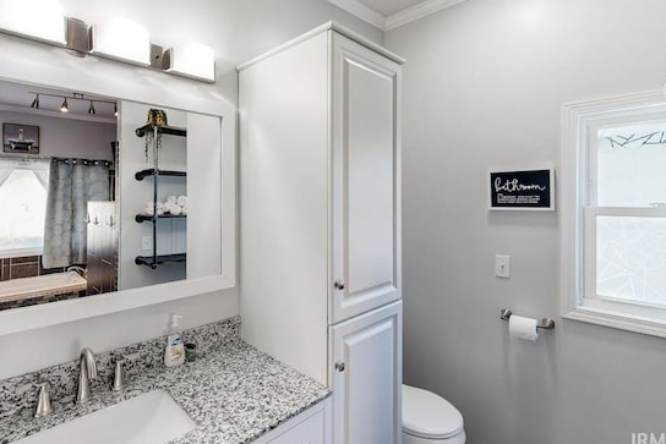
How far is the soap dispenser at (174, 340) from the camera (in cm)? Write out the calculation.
Edges: (174, 314), (174, 367)
Actual size ≈ 21.2 cm
Size in pixels = 367 - 314 = 53 px
Focal length ≈ 360 px
Distance from the camera = focal length × actual size / size in pixels = 360 × 21.2 / 53 = 144.0 cm
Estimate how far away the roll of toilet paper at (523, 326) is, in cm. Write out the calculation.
Edges: (508, 327), (537, 327)
Actual size ≈ 14.5 cm
Size in pixels = 537 - 508 = 29 px
Distance from the camera = focal length × actual size / size in pixels = 360 × 14.5 / 29 = 180.0 cm
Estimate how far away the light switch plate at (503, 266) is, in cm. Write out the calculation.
Edges: (502, 254), (502, 278)
Actual size ≈ 12.6 cm
Size in pixels = 278 - 254 = 24 px
Distance from the camera = focal length × actual size / size in pixels = 360 × 12.6 / 24 = 189.0 cm
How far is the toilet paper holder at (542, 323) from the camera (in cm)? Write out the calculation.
Edges: (500, 313), (555, 325)
Actual size ≈ 27.7 cm
Size in pixels = √((555 - 500)² + (325 - 313)²) = 56 px
Distance from the camera = focal length × actual size / size in pixels = 360 × 27.7 / 56 = 178.1 cm
